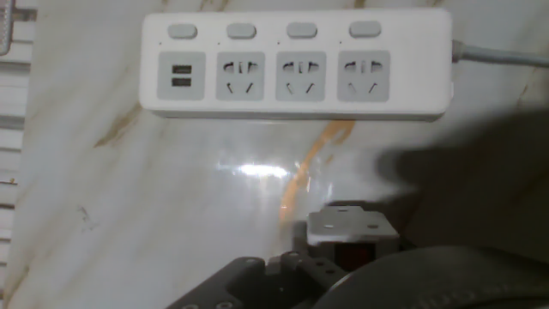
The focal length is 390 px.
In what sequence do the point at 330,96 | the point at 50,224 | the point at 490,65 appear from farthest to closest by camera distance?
the point at 50,224 → the point at 490,65 → the point at 330,96

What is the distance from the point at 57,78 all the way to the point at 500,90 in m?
0.34

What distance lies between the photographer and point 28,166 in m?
0.31

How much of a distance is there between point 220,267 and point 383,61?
7.48 inches

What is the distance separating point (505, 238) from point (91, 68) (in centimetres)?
33.9

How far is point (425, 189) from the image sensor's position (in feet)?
0.93

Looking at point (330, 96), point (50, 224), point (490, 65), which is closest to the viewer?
point (330, 96)

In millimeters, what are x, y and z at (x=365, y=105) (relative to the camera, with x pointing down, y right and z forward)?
(-34, 57, 260)

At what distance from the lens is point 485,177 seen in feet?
0.92

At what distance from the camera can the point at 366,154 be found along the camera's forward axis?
288 mm

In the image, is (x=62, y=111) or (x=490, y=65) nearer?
(x=490, y=65)

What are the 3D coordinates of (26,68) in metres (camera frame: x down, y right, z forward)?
(-0.072, -0.208, 0.318)

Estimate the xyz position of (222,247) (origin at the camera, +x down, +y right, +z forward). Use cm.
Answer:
(7.0, -4.4, 29.6)

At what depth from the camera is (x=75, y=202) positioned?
0.31 metres

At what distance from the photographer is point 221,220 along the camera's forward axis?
297 millimetres

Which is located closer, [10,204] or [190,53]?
[190,53]

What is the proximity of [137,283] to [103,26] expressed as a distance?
20.6 centimetres

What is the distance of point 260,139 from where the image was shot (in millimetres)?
297

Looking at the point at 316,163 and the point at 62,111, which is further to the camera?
the point at 62,111

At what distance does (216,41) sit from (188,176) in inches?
4.08

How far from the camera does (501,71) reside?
0.28m

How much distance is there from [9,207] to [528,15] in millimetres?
426

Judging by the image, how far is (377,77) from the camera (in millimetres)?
259
